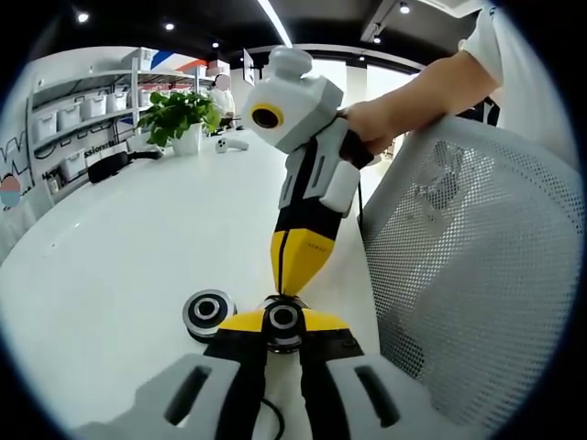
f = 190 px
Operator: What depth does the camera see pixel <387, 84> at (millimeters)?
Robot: 4033 mm.
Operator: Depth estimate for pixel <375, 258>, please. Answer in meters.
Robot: 0.217 m.
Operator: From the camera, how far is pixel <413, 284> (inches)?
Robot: 6.1 in.
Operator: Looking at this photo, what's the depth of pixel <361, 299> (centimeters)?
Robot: 15.4 cm.
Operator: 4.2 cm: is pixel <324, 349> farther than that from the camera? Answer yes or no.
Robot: Yes.
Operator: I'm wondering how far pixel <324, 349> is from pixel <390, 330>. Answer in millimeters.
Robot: 121 mm.
